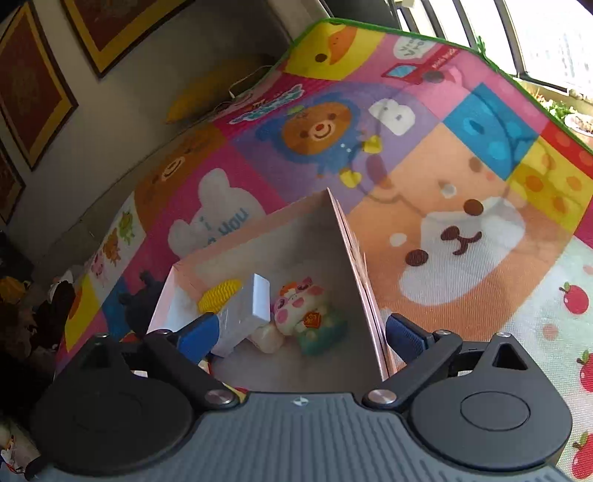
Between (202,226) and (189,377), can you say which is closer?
(189,377)

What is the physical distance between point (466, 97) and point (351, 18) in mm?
597

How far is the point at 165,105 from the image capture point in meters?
0.999

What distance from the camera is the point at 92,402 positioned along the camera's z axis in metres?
0.044

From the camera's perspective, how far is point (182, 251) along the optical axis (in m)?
0.358

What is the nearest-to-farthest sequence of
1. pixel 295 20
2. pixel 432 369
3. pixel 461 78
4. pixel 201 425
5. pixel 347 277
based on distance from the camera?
pixel 201 425, pixel 432 369, pixel 347 277, pixel 461 78, pixel 295 20

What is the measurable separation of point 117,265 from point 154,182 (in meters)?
0.160

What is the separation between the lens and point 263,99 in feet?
1.581

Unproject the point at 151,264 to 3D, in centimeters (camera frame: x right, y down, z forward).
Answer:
(-22.9, 2.2, 38.0)

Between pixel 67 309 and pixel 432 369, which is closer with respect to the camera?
pixel 432 369

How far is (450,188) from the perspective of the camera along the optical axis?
0.261 meters

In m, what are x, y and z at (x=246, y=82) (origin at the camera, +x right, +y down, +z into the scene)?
(-0.151, -0.464, 0.654)

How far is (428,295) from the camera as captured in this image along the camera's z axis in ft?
0.672

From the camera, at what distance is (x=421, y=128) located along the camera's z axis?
0.264 meters

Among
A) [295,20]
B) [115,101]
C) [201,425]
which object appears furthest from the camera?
[115,101]

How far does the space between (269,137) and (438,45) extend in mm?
287

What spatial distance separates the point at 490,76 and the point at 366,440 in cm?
40.0

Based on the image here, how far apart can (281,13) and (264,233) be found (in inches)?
19.03

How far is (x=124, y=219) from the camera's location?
0.418 metres

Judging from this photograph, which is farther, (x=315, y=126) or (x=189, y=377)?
(x=315, y=126)

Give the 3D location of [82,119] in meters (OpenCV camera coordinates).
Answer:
(-1.153, -0.691, 0.992)

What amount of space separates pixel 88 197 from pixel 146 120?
640mm

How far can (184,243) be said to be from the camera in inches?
14.02
